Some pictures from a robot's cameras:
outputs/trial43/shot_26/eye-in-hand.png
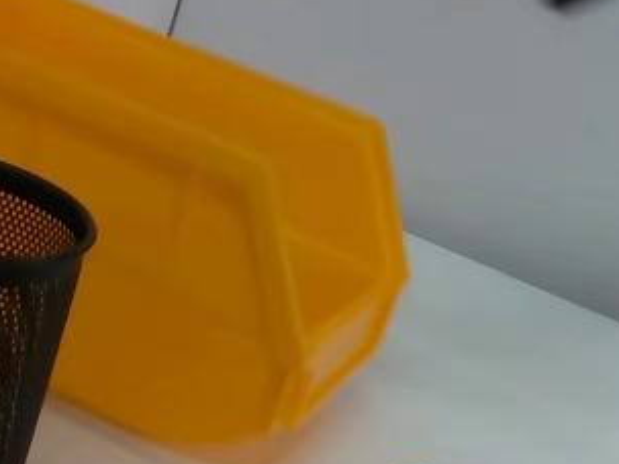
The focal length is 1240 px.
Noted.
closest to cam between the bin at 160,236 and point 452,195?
the bin at 160,236
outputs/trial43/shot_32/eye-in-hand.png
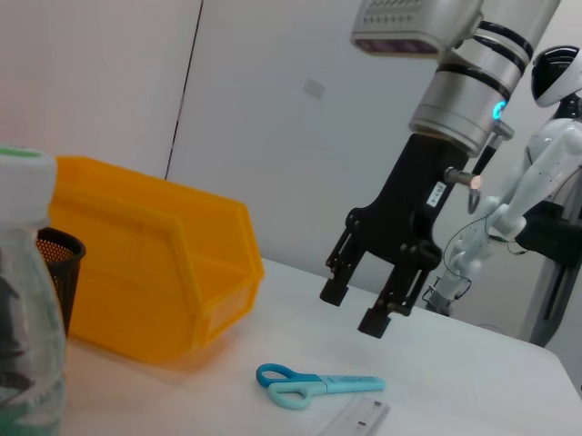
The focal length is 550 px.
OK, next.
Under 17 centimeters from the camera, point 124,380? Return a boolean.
false
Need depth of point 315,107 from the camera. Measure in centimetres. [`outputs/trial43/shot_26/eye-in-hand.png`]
52.7 centimeters
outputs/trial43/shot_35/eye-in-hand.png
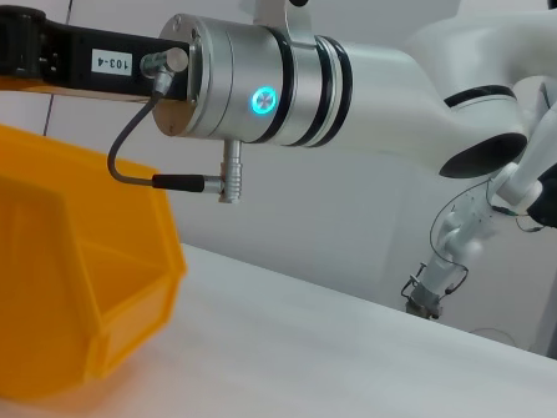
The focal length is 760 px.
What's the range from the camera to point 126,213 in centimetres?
48.6 centimeters
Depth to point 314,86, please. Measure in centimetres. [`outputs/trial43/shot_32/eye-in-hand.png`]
79.1 centimeters
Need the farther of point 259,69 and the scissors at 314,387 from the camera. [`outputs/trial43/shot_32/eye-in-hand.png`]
point 259,69
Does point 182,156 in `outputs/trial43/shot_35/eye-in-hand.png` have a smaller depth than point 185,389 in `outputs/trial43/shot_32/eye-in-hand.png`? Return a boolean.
false
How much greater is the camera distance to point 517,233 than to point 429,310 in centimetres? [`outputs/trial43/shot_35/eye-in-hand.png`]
29.2 centimeters
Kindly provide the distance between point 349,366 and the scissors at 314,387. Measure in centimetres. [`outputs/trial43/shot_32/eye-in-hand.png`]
8.1 centimeters
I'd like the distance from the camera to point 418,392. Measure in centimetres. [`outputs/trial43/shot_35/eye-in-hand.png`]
56.1 centimeters
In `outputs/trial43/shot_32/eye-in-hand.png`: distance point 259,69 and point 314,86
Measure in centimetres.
8.5 centimeters
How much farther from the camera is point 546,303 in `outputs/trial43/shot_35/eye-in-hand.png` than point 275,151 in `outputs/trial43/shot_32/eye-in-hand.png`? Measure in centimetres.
126.8 centimeters
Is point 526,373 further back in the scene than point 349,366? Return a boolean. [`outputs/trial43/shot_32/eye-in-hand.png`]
true
